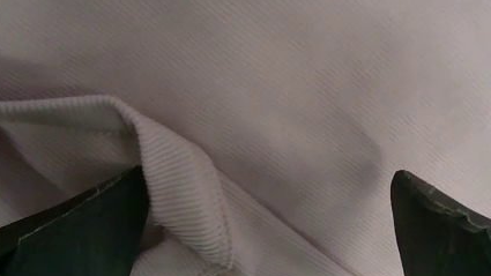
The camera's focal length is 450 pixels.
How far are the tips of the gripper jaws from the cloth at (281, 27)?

Distance from the claw tips to the cloth at (281, 27) is estimated at 5.0 centimetres.

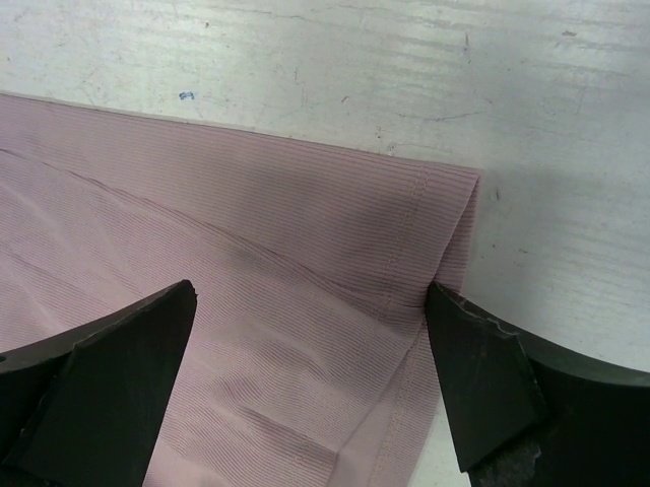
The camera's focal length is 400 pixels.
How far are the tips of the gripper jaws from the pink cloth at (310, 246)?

Distance from the claw tips to the pink cloth at (310, 246) is estimated at 2.1 centimetres.

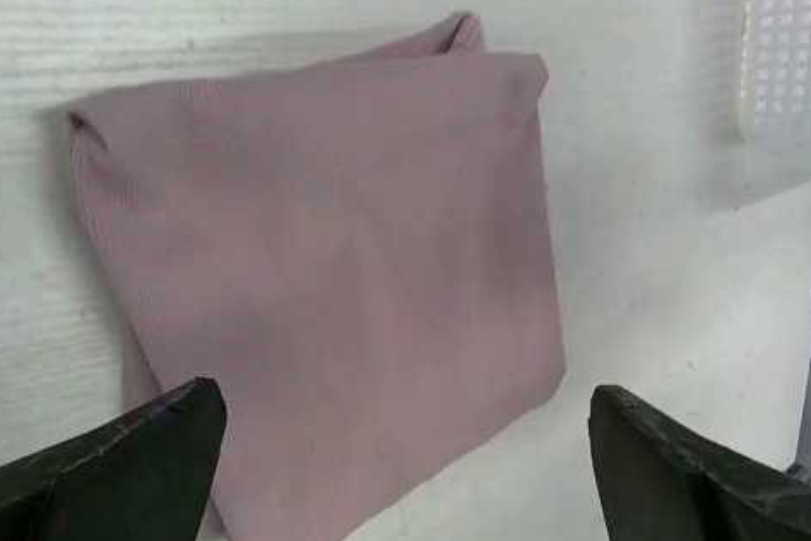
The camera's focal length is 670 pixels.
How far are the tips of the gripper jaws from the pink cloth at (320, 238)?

Distance from the claw tips to the pink cloth at (320, 238) is estimated at 11.1 centimetres.

